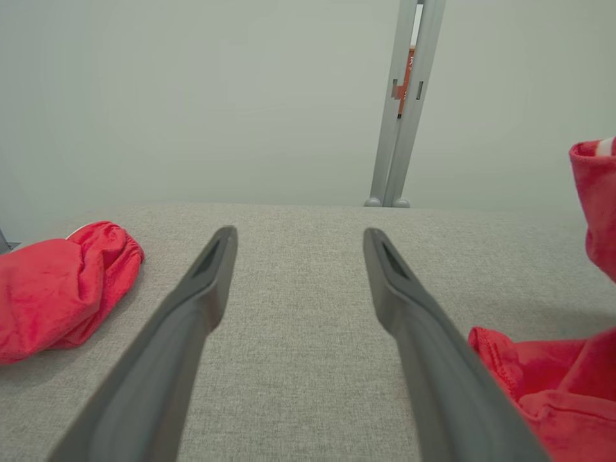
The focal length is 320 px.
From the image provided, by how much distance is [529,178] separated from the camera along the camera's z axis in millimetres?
728

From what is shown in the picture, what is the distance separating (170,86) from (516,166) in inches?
30.18

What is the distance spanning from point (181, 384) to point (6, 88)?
86.7cm

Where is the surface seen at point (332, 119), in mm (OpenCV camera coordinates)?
(51, -234, 648)

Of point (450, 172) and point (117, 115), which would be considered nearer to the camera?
point (117, 115)

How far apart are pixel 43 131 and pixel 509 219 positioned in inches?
35.59

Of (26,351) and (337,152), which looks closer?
(26,351)

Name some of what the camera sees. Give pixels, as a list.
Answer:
- garment [559,385]

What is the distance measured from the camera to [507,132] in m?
0.671

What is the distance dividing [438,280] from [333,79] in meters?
0.468

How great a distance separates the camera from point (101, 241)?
27.9cm

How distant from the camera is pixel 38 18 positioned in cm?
52.6

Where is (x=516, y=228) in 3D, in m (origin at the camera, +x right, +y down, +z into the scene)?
(0.261, -0.004, 0.403)

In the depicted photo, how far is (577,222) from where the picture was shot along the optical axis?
43.5 cm

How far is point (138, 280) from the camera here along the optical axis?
0.281 meters

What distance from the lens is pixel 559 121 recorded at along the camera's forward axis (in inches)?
25.96

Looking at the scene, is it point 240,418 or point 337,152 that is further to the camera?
point 337,152

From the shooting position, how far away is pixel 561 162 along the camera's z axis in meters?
0.708
